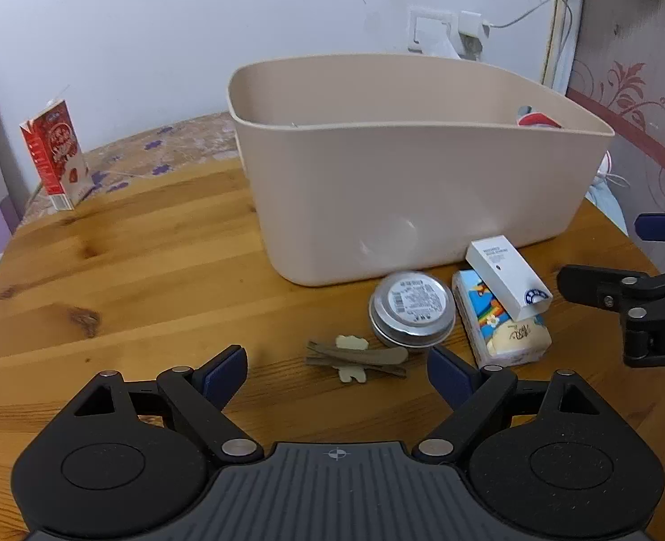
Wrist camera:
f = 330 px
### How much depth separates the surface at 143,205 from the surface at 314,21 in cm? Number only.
13.2

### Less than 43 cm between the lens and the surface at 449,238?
Yep.

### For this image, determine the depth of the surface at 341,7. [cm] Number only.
43.0

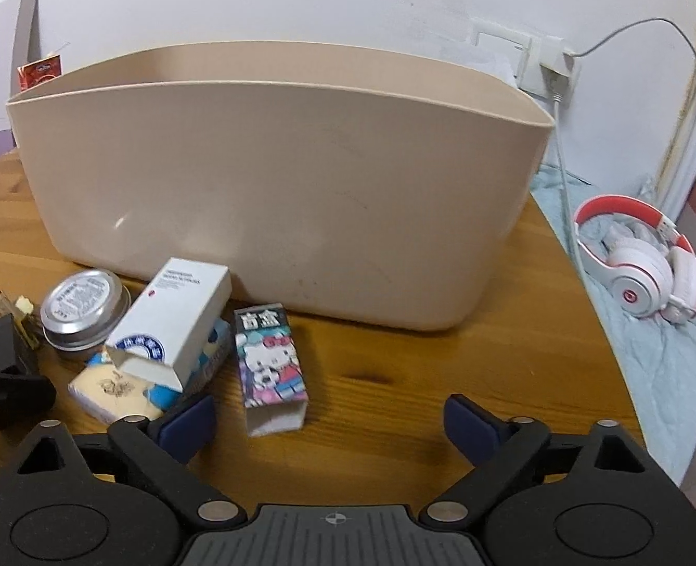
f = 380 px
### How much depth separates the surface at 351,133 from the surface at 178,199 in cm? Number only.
2.9

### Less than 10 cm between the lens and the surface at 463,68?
Nope.

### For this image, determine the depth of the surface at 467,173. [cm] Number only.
13.0

